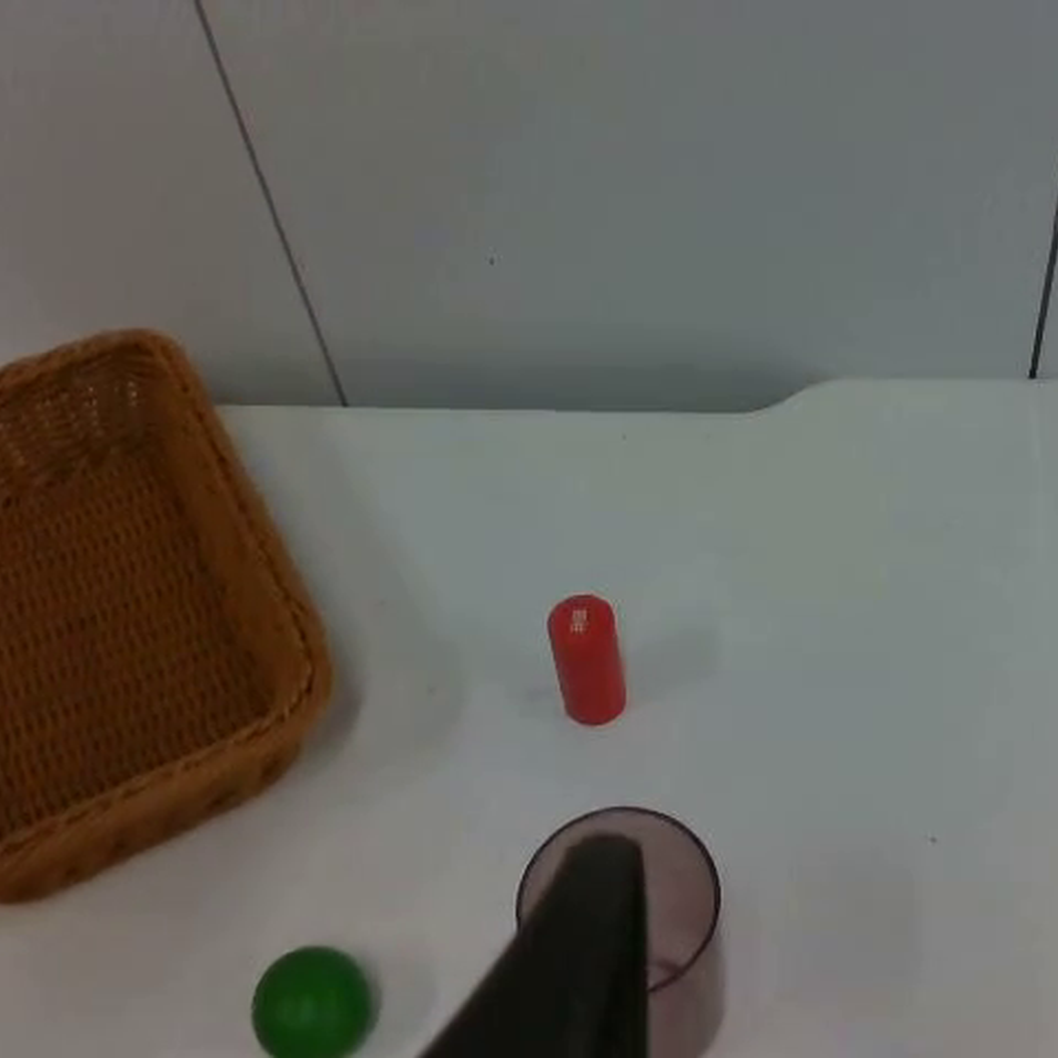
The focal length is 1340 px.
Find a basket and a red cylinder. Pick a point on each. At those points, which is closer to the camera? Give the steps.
Basket: pixel (159, 660), depth ≈ 64.6 cm
Red cylinder: pixel (580, 622), depth ≈ 57.2 cm
Compare the depths: 57.2 < 64.6
Closer: red cylinder
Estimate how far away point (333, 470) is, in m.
0.74
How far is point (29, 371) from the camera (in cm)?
69.3
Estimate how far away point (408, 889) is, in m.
0.57
